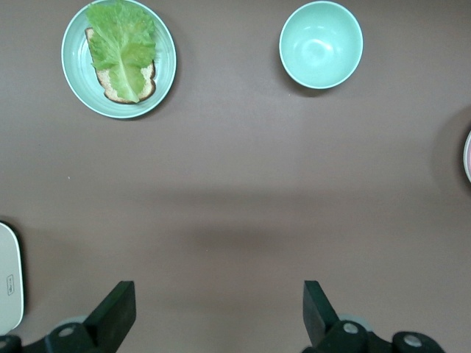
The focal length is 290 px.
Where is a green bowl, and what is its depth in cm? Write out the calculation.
Position in the image: (321, 38)
Endpoints: (279, 44), (362, 44)
Span in pixels = 362 - 279 = 83 px
True span ≈ 13.4 cm
Distance from the camera = focal length · true span / span in pixels = 290 · 13.4 / 83 = 46.8 cm
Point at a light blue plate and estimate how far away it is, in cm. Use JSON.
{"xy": [79, 71], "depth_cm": 50.3}
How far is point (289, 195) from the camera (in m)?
0.54
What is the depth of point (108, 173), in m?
0.54
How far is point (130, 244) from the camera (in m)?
0.56
